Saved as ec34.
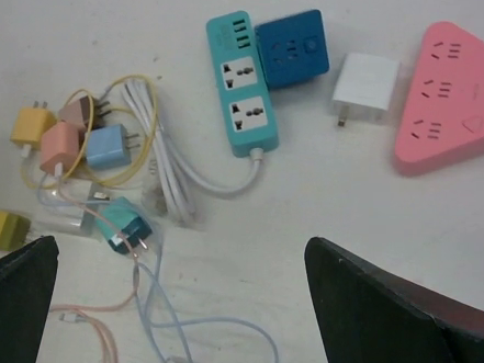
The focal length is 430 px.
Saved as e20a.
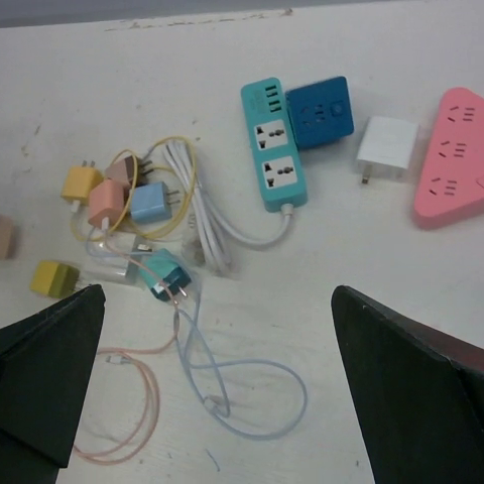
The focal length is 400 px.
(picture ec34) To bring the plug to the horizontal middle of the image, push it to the left.
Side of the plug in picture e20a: right.
